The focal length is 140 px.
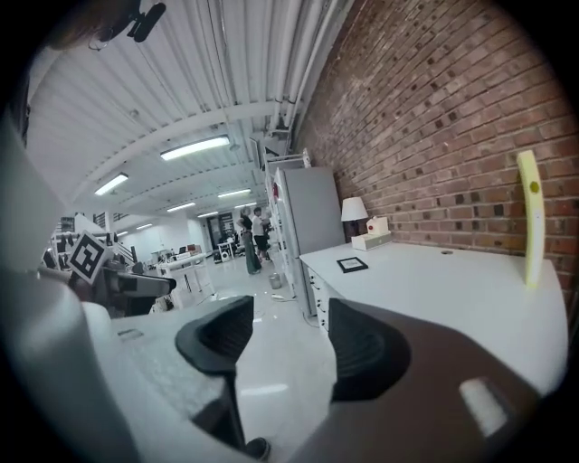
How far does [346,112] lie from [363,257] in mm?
1168

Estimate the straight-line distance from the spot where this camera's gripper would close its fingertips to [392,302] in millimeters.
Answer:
363

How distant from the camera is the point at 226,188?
13.109ft

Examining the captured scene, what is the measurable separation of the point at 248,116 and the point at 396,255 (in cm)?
238.4

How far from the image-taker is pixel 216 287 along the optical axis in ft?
8.15

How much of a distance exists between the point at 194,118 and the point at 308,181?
190.4 centimetres

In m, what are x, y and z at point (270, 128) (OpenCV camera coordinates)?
(-0.320, -1.650, 1.881)

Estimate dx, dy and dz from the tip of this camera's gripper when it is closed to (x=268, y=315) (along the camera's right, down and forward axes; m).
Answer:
(-0.256, 0.920, 1.330)

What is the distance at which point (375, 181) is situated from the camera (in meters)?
0.85

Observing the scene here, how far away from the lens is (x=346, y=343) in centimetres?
6.8

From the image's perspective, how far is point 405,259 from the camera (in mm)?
512

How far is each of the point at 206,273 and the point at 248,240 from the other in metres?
1.10

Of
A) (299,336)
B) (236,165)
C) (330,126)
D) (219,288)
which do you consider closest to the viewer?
(299,336)

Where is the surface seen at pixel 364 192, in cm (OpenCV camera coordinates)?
(58.9, -31.8, 100.2)

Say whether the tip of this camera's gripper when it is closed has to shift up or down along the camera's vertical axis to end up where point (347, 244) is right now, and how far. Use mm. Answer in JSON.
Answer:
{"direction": "down", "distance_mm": 52}

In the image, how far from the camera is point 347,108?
85.4 cm

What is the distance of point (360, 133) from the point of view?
0.84 m

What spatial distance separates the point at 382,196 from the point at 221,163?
3.61 m

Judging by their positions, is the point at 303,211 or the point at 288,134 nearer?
the point at 303,211

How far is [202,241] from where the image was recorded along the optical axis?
151.99 inches

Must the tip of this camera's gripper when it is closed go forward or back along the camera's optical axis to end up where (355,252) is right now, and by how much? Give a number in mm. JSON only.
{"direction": "forward", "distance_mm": 697}

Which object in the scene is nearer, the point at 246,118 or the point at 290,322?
the point at 290,322

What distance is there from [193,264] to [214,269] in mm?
1785

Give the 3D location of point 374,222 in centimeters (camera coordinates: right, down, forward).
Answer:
(57.0, -6.5, 84.2)

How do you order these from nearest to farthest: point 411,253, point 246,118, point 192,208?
point 411,253
point 246,118
point 192,208

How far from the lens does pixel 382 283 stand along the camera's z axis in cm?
39.6

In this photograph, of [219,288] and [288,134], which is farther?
[219,288]
